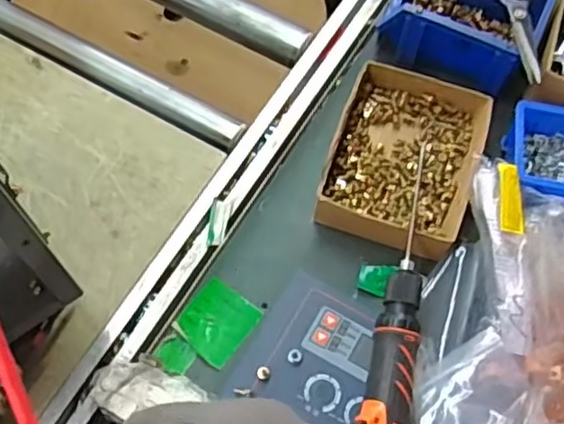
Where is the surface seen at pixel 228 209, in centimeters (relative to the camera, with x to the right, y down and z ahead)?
(-5.5, -0.1, 68.0)

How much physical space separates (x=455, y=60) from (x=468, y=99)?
43mm

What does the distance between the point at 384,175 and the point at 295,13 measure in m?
0.455

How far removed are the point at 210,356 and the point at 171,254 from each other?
0.125 m

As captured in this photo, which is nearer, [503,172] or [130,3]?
[503,172]

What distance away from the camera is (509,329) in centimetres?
54.1

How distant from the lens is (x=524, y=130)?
0.665 metres

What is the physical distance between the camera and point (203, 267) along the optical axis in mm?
637

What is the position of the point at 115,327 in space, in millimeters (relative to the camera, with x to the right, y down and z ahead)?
(-157, 109, 625)

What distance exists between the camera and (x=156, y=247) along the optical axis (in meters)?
0.662

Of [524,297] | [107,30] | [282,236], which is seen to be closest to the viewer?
[524,297]

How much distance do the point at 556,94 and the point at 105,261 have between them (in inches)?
18.38

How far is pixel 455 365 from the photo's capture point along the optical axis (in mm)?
561

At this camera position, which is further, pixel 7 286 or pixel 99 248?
pixel 99 248

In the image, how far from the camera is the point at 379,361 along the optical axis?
54.7cm

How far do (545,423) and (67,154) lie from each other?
1.741 ft

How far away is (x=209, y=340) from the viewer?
1.931 ft

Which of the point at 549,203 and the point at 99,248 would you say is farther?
the point at 99,248

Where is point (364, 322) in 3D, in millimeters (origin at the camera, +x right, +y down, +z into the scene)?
(76, 102, 604)

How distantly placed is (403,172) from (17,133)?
405 mm

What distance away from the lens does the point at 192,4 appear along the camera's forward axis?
82.9 centimetres

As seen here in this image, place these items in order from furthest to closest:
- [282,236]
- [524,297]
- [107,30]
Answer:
[107,30] > [282,236] > [524,297]

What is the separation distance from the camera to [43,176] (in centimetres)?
69.2
